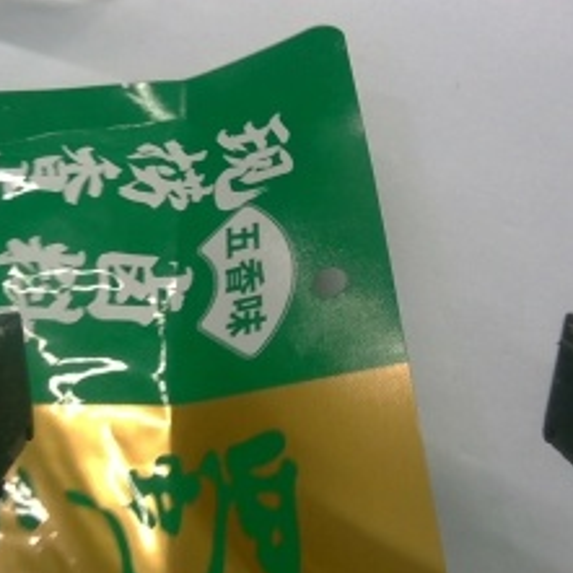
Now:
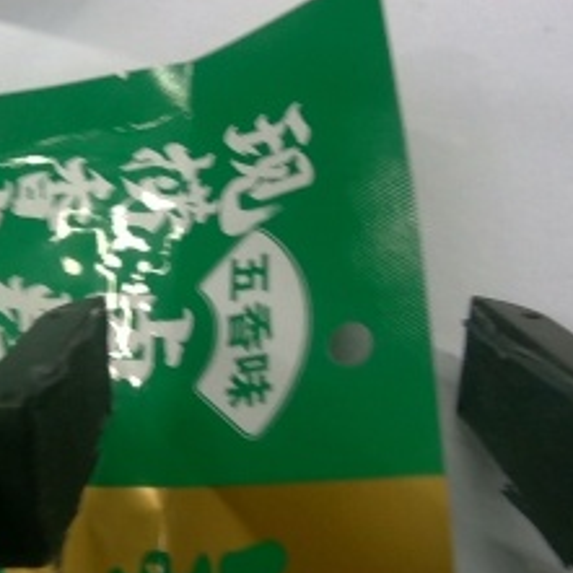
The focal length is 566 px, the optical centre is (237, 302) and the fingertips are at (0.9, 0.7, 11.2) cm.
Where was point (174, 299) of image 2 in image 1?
[177, 259]
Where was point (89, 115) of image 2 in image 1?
[95, 114]
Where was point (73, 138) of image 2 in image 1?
[81, 131]
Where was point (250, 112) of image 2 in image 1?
[238, 120]
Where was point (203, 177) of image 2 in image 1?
[198, 168]
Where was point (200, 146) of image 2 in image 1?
[196, 144]
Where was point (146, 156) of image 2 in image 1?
[148, 149]
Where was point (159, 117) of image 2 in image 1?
[158, 120]
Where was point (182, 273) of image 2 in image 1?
[183, 239]
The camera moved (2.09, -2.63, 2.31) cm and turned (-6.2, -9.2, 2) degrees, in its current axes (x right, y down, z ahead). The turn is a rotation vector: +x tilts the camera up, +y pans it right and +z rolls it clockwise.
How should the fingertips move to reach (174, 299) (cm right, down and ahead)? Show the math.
Match in image 1: (177, 259)
Lens distortion: small
Corrected for the turn = (177, 259) rotated by (6.2, 9.2, -2) degrees = (265, 197)
Shift in y = 197 − 299 = -102 px
Pixels from centre = 197 − 302 = -105 px
Depth = (focal length × move down − pixels from centre × move ahead) ÷ shift = (566 × (-2.63) − (-105) × 2.31) ÷ (-102) = (-1488.58 − (-242.55)) ÷ (-102) = -1246.03 ÷ (-102) = 12.2 cm
Right of the camera = (x − centre x) × depth ÷ focal length = (174 − 237) × 12.2 ÷ 566 = -1.4 cm
Down from the camera = (y − centre y) × depth ÷ focal length = (299 − 302) × 12.2 ÷ 566 = -0.1 cm
From the fingertips = (right, down, depth) − fingertips = (-1.4, -0.1, 12.2) − (0.9, 0.7, 11.2) = (-2.3, -0.8, 1.0) cm
Is that point where the fingertips would close? maybe
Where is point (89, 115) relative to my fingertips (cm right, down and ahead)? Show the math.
Match in image 1: (95, 114)
Lens distortion: small
Corrected for the turn = (95, 114) rotated by (6.2, 9.2, -2) degrees = (177, 53)
Shift in x = 177 − 89 = 88 px
Pixels from centre = 177 − 237 = -60 px
Depth = (focal length × move right − pixels from centre × move ahead) ÷ shift = (566 × 2.09 − (-60) × 2.31) ÷ 88 = (1182.94 − (-138.6)) ÷ 88 = 1321.54 ÷ 88 = 15.0 cm
Right of the camera = (x − centre x) × depth ÷ focal length = (89 − 237) × 15.0 ÷ 566 = -3.9 cm
Down from the camera = (y − centre y) × depth ÷ focal length = (115 − 302) × 15.0 ÷ 566 = -5.0 cm
From the fingertips = (right, down, depth) − fingertips = (-3.9, -5.0, 15.0) − (0.9, 0.7, 11.2) = (-4.8, -5.7, 3.8) cm
Is that point where the fingertips would close? no
